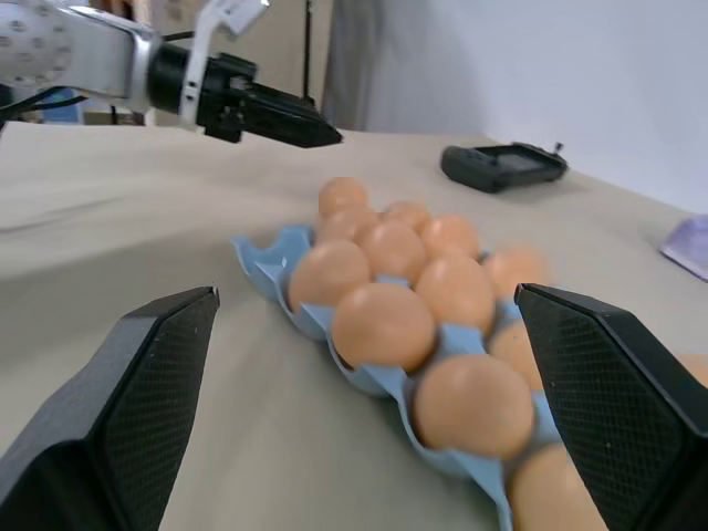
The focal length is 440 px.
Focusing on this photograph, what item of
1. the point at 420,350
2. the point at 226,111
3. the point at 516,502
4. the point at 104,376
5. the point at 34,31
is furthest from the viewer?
the point at 226,111

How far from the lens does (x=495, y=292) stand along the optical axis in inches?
9.72

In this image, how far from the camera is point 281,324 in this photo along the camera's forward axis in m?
0.262

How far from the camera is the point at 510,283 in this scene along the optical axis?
256 millimetres

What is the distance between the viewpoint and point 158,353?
72 mm

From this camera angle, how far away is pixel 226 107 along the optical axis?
1.025 feet

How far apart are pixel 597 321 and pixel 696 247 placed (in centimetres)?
46.6

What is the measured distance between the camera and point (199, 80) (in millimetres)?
299

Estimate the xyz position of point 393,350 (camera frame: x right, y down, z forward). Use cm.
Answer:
(2.1, 3.8, 19.3)

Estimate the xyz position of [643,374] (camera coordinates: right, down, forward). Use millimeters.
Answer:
(44, 16, 63)

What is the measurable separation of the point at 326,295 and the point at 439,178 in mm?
431

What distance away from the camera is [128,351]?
0.068 metres

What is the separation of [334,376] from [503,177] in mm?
423

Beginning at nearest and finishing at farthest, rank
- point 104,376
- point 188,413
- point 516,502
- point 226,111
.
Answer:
point 104,376, point 188,413, point 516,502, point 226,111

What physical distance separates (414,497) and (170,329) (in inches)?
5.47

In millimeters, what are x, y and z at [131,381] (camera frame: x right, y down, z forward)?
(-31, 17, 63)

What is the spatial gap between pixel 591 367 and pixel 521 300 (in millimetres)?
30

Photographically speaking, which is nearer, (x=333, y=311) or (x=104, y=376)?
(x=104, y=376)

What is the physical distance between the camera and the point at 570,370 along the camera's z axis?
0.081 metres

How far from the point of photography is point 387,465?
0.608 ft

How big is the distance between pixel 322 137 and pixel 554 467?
0.268 meters

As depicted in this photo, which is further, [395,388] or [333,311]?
[333,311]

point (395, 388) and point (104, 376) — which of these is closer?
point (104, 376)
